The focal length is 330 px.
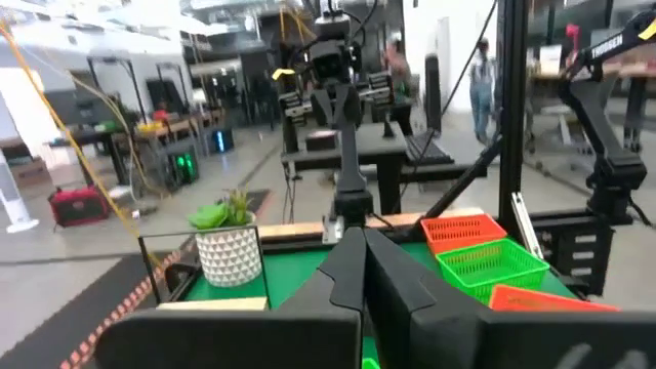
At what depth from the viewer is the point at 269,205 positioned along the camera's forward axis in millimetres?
3579

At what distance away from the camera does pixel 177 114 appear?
4868 millimetres

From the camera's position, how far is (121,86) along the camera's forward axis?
4.420 metres

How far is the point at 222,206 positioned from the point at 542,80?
546.7cm

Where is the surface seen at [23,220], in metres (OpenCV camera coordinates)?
(-3.421, 0.370, 3.650)

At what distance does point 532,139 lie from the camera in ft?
15.625

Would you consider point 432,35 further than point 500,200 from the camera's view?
Yes

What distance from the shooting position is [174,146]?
461.5 cm

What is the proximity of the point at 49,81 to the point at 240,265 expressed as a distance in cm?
484.6

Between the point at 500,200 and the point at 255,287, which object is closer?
the point at 255,287

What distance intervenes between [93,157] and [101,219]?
103.9 centimetres

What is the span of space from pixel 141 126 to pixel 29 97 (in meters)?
1.222

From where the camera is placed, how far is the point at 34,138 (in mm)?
4009

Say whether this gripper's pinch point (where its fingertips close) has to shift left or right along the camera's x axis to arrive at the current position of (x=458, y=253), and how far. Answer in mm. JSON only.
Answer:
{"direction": "right", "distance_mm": 235}

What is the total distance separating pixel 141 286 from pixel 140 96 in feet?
11.039

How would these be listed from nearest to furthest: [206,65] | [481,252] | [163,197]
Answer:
1. [481,252]
2. [163,197]
3. [206,65]

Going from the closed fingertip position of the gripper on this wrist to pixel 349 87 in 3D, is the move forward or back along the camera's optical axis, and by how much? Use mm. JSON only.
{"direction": "forward", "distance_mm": 395}

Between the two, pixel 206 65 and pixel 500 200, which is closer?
pixel 500 200

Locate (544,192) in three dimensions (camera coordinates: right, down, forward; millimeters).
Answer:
(1954, 42, 3012)

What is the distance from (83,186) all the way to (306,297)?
15.693 ft

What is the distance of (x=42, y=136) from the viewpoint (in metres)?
4.039

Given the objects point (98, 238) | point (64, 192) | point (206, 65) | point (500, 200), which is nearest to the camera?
point (500, 200)

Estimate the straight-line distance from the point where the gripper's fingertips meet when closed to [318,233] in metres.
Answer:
0.776

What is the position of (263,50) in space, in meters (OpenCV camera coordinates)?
(-1.015, -2.072, 5.011)

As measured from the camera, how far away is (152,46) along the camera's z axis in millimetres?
4587

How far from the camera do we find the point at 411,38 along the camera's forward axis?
150.36 inches

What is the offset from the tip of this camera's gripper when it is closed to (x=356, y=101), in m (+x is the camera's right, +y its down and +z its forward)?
(0.029, -0.152, 0.407)
